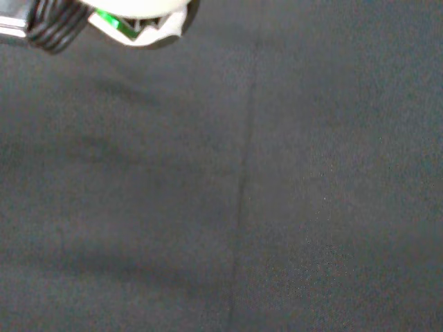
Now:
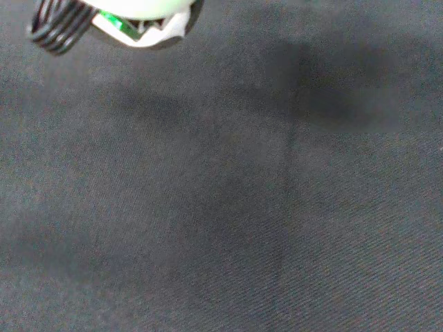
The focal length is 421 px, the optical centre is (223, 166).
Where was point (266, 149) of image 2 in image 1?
[225, 198]
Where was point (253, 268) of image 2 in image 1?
[220, 272]
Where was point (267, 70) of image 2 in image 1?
[224, 142]
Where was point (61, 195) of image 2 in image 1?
[99, 228]
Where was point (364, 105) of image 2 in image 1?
[281, 169]
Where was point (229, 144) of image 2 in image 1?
[202, 194]
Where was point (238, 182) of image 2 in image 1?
[209, 219]
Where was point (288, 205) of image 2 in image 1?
[238, 234]
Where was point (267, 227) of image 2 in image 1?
[226, 248]
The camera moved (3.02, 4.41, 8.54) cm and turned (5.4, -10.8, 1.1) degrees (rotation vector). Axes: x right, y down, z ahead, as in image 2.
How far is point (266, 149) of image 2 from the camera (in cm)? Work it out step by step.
In image 1: (225, 198)
Lens distortion: small
Corrected for the turn = (225, 198) rotated by (-5.4, 10.8, -1.1) degrees = (307, 239)
Disparity in y = 239 - 149 = 90 px
Pixels from centre = 239 - 166 = 73 px
Depth = (focal length * move down - pixels from centre * move ahead) / disparity = (421 * 4.41 - 73 * 8.54) / 90 = (1856.61 - 623.42) / 90 = 1233.19 / 90 = 13.7 cm
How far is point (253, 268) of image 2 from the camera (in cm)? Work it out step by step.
In image 1: (220, 272)
Lens distortion: small
Corrected for the turn = (220, 272) rotated by (-5.4, 10.8, -1.1) degrees = (304, 317)
Disparity in x = 304 - 253 = 51 px
Pixels from centre = 304 - 223 = 81 px
Depth = (focal length * move right - pixels from centre * move ahead) / disparity = (421 * 3.02 - 81 * 8.54) / 51 = (1271.42 - 691.74) / 51 = 579.68 / 51 = 11.4 cm
